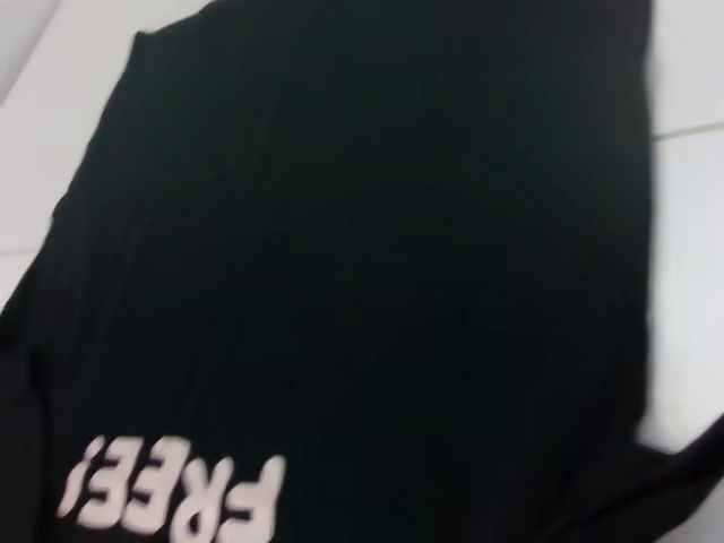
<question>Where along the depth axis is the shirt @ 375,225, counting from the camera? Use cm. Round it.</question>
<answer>About 42 centimeters.</answer>
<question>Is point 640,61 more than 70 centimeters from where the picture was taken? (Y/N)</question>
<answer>N</answer>
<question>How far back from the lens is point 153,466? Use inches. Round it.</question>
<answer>16 inches.</answer>
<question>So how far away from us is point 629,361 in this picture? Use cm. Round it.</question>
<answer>About 30 centimeters.</answer>
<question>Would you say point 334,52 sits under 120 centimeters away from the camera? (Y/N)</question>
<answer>Y</answer>
